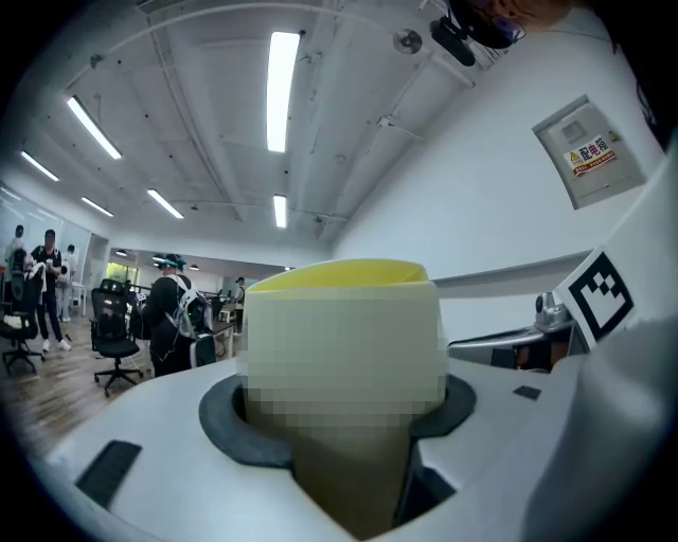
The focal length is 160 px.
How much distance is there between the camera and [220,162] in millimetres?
2120

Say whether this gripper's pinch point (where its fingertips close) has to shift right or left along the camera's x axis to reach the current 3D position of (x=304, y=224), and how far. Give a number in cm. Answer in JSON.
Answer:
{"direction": "left", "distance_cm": 98.1}

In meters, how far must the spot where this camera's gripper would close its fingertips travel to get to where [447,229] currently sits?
1.368

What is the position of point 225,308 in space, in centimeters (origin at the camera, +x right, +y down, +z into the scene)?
(-309.3, 107.3, 373.0)

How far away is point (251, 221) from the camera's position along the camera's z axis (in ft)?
14.213

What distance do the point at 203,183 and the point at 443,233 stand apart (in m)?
4.544

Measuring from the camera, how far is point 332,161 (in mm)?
2225

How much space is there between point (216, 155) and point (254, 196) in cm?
133.6

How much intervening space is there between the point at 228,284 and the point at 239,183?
14.106 feet

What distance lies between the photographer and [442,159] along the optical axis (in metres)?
1.132

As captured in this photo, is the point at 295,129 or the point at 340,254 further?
the point at 340,254

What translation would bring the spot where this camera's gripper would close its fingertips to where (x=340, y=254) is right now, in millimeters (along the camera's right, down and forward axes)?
(13, -401, 3721)

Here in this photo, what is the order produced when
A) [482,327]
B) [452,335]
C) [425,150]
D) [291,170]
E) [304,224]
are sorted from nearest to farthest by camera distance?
[482,327] < [452,335] < [425,150] < [291,170] < [304,224]

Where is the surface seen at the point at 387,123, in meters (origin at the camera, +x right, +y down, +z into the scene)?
(0.450, -1.387, 1.176)

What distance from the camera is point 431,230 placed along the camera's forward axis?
1281 mm

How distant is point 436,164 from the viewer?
1198 millimetres

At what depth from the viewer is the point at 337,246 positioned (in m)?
4.189

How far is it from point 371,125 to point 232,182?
2.812 metres

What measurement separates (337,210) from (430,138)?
2192 mm

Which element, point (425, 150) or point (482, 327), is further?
point (425, 150)

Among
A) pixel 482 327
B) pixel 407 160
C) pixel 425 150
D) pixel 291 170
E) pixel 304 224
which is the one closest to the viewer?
pixel 482 327

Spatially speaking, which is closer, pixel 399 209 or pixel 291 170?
pixel 399 209

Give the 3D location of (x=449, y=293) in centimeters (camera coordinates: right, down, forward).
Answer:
(91.6, 20.7, 117.6)

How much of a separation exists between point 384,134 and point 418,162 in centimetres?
54.5

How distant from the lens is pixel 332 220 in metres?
3.678

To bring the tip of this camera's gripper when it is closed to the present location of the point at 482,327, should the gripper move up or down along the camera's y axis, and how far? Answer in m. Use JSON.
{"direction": "down", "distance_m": 0.356}

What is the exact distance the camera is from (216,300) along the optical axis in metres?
3.201
